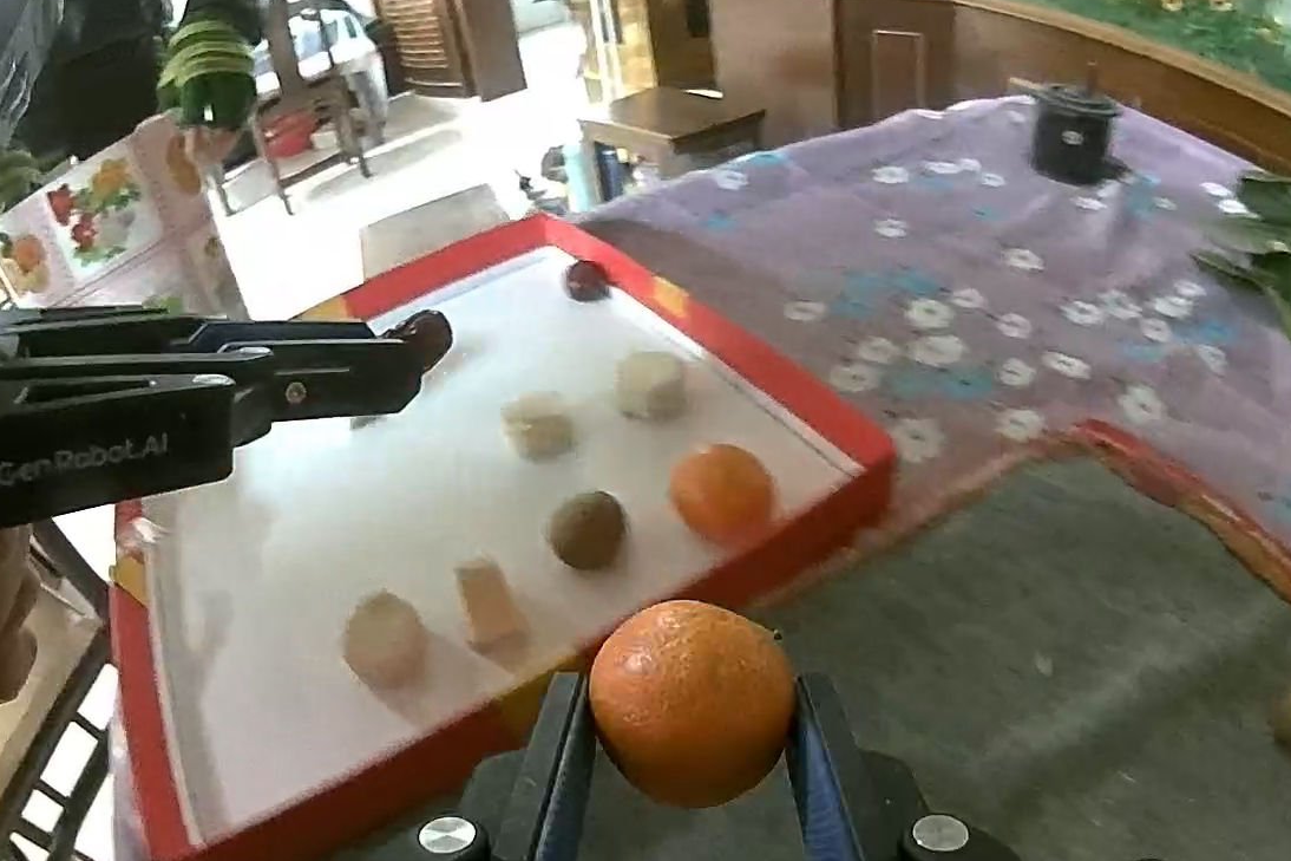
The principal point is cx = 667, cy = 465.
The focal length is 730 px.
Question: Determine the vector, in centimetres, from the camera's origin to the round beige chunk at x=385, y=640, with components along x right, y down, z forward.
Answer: (-8.8, 3.9, 20.6)

